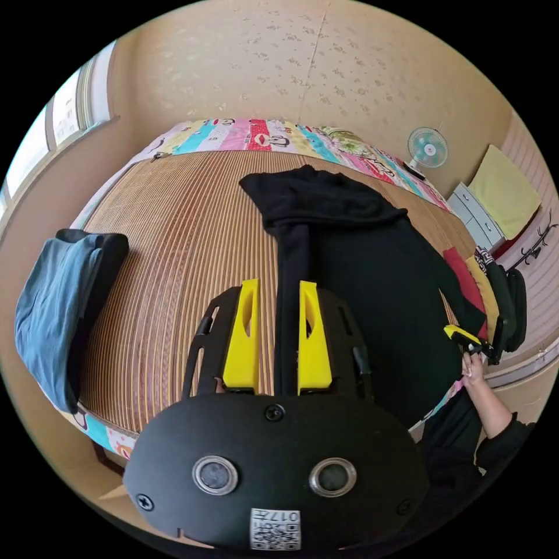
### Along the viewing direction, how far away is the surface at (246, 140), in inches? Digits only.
22.6

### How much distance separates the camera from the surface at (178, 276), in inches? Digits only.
9.5

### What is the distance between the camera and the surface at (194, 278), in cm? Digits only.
24.5

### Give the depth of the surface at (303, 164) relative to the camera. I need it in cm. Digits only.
49.3

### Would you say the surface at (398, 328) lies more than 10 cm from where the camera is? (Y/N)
Y

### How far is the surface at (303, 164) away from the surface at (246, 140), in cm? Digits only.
34.9

